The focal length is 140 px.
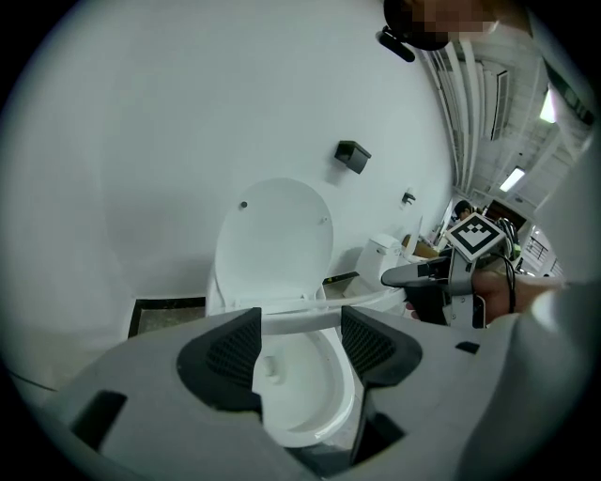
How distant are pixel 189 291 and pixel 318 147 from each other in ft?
3.398

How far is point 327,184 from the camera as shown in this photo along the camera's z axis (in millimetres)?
761

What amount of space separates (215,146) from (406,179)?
1596 mm

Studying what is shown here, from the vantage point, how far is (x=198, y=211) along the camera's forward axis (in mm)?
515

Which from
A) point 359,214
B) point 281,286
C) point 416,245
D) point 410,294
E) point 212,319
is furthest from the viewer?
point 416,245

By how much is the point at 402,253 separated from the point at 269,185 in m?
1.710

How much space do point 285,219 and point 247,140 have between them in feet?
1.222

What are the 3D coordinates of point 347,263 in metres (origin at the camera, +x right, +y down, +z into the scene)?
(0.474, 0.237, 1.345)

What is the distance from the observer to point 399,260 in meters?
1.448

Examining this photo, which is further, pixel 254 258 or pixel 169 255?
pixel 169 255

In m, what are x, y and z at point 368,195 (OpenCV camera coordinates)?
(0.522, -0.331, 0.992)

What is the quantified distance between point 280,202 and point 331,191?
20.48 inches

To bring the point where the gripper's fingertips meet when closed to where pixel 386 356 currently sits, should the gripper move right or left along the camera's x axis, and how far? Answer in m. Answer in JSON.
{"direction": "right", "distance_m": 0.028}

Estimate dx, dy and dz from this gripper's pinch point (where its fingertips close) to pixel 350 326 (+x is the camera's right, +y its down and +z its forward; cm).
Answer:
(2.3, -0.1, -3.5)

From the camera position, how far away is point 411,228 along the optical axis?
77.54 inches

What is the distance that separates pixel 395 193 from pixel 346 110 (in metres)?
0.947

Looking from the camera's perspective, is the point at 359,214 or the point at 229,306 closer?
the point at 229,306

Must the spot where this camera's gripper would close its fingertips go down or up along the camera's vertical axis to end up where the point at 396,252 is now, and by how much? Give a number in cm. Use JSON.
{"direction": "down", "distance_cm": 5.7}

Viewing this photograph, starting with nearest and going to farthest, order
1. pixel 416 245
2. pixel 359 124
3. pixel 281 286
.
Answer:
pixel 281 286
pixel 359 124
pixel 416 245

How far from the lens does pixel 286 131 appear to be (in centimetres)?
52.1

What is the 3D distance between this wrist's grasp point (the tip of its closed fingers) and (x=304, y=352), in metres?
0.513

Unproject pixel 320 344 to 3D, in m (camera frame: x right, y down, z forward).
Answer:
(0.074, 0.369, 0.430)

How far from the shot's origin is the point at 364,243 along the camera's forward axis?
4.356 ft

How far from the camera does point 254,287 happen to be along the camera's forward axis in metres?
0.419

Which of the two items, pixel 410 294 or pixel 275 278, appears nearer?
pixel 410 294

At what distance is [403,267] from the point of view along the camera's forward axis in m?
0.190

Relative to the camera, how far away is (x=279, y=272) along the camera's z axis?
1.462 ft
